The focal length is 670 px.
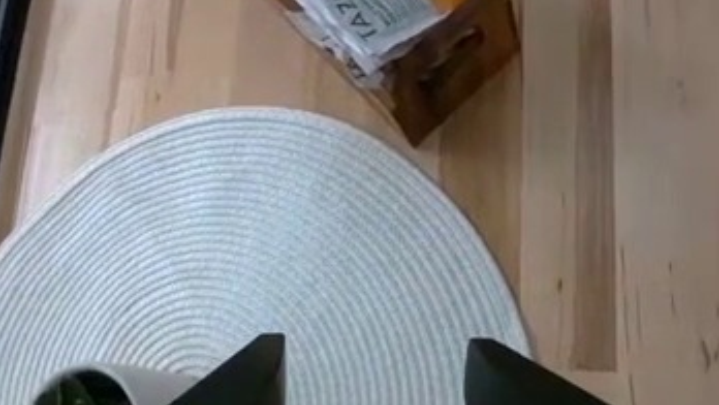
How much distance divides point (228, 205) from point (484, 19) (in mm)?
177

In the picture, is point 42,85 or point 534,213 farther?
point 42,85

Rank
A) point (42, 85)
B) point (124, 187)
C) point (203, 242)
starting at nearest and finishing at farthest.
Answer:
point (203, 242)
point (124, 187)
point (42, 85)

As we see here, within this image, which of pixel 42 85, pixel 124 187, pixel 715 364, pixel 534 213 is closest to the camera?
pixel 715 364

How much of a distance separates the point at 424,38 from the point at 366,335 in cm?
15.1

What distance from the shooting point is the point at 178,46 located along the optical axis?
0.449m

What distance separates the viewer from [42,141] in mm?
463

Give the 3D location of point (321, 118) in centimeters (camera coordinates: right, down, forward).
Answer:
(-2.3, -4.8, 39.7)

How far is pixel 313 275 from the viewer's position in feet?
1.210

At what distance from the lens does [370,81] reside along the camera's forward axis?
32.2 centimetres

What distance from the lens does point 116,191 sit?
42.8cm

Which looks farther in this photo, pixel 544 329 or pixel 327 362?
pixel 327 362

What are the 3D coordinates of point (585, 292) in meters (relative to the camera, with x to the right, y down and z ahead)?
(0.108, 0.043, 0.323)

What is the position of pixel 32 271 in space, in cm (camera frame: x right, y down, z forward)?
(-21.8, 4.6, 43.0)

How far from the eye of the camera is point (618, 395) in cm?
30.5

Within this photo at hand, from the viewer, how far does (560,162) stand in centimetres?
34.7

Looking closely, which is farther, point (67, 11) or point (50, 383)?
point (67, 11)

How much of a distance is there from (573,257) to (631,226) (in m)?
0.030

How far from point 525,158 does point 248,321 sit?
0.174 m

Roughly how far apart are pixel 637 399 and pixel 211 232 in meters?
0.245

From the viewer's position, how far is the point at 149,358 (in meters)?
0.384

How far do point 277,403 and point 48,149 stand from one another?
1.401 feet

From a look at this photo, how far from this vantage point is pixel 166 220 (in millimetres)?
410
